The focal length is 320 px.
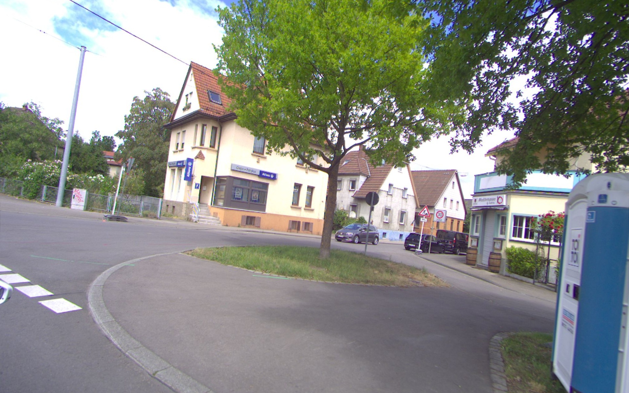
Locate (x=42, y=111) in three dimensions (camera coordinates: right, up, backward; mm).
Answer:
(-27487, 9043, -32487)

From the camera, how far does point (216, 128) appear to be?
2430 cm

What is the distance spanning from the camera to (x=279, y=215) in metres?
25.6

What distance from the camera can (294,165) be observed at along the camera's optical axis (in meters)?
26.3

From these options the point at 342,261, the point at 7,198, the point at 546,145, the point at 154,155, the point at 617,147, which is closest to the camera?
the point at 546,145

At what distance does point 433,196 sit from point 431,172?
19.3ft

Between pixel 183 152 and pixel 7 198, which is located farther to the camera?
pixel 183 152

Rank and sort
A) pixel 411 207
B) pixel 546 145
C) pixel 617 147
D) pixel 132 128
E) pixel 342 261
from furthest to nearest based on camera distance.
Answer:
pixel 132 128, pixel 411 207, pixel 342 261, pixel 617 147, pixel 546 145

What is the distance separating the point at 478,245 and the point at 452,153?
1261 cm

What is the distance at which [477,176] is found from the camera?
61.4 feet

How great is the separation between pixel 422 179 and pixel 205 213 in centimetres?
3379

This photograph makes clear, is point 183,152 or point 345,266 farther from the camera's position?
point 183,152

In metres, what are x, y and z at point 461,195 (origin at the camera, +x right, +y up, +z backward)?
(21.20, 1.37, -47.02)

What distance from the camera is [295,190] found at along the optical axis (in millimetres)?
27263

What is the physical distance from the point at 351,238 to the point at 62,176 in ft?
58.8

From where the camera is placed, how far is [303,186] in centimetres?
2716

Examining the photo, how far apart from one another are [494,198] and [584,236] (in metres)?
14.9

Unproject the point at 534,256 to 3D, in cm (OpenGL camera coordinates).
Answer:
(952, -215, -1411)

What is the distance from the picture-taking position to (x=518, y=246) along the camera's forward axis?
50.8 feet

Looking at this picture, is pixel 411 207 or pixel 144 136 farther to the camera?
pixel 144 136

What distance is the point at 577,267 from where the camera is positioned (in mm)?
3432

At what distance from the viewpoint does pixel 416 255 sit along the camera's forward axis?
20.8 m

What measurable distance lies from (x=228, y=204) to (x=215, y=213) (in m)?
1.66
